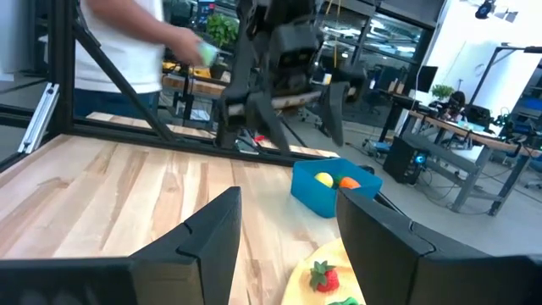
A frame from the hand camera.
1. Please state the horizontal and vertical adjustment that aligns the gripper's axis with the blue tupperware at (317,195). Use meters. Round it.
Right by 0.08 meters, then down by 0.21 meters.
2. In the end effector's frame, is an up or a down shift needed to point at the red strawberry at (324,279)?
Down.
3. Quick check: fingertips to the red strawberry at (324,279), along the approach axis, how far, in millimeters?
168 millimeters.
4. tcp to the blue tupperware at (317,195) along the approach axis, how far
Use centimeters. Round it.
37 centimeters.
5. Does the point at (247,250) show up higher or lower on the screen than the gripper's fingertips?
Lower.
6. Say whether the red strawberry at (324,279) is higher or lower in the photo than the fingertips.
Lower.
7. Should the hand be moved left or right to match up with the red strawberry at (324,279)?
Right.
